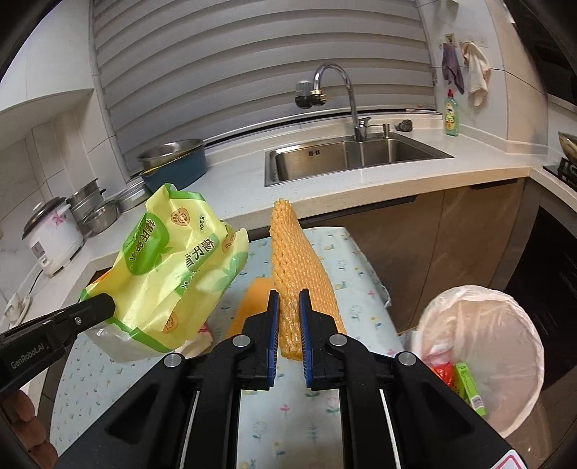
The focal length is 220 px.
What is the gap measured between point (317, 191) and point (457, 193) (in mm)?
400

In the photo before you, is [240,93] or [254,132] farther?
[254,132]

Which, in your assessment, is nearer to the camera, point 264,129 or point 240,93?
point 240,93

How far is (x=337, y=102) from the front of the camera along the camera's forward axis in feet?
2.81

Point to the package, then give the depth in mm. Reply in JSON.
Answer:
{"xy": [173, 267], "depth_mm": 151}

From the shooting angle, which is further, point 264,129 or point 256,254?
point 264,129

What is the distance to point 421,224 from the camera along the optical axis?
0.52 metres

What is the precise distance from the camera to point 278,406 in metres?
0.20

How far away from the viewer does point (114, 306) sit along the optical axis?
117mm

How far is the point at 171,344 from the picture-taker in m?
0.13

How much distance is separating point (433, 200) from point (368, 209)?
0.20 meters

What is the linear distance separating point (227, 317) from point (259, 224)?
0.21m

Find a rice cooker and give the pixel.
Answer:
[50,237]

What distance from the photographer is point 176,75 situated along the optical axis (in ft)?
2.25

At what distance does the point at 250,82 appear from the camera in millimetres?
768

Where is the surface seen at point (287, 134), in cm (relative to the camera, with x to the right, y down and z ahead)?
(-1.1, -46.2, 87.8)

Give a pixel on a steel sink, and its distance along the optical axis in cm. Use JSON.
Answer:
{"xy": [346, 158], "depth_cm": 87.4}

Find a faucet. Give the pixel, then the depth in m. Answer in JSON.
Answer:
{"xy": [353, 103], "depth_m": 0.714}

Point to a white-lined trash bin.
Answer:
[483,342]

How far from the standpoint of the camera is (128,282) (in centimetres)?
13.0

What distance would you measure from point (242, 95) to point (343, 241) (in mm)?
802

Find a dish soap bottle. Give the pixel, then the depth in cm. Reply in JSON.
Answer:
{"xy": [450, 115], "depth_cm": 67.9}

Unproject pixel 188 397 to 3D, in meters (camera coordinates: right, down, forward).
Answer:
(-0.037, 0.057, 0.061)
